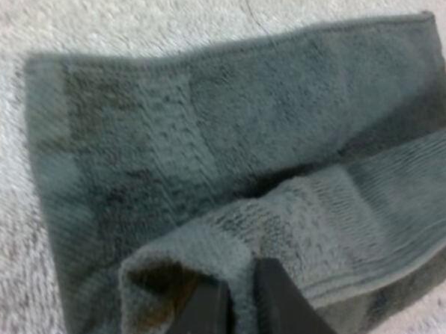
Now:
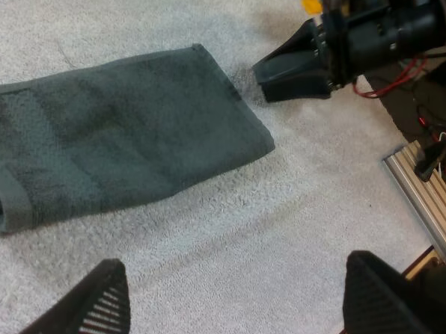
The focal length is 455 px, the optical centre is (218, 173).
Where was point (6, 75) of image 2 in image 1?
[147, 29]
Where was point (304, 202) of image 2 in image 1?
out of view
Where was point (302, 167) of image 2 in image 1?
out of view
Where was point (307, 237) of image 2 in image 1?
out of view
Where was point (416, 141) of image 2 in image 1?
out of view
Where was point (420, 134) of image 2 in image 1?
out of view
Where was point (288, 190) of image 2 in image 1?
out of view
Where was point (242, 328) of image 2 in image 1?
out of view
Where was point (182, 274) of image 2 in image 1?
out of view
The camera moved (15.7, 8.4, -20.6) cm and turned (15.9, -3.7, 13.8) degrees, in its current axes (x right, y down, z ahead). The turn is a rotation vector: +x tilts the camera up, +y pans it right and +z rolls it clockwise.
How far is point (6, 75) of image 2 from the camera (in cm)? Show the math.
In image 1: (147, 29)
Lens distortion: small
With the camera's turn undone = (147, 29) rotated by (-15.9, 3.7, -13.8) degrees = (163, 176)
Parallax in x = 163 − 6 = 157 px
Pixels from centre = 163 − 218 = -55 px
Depth = (focal length × move right − pixels from centre × move ahead) / parallax = (455 × 15.7 − (-55) × (-20.6)) / 157 = (7143.5 − 1133) / 157 = 6010.5 / 157 = 38.3 cm
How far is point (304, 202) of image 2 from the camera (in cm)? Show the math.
In image 1: out of view, so can't triangulate
Depth ≈ 50.2 cm
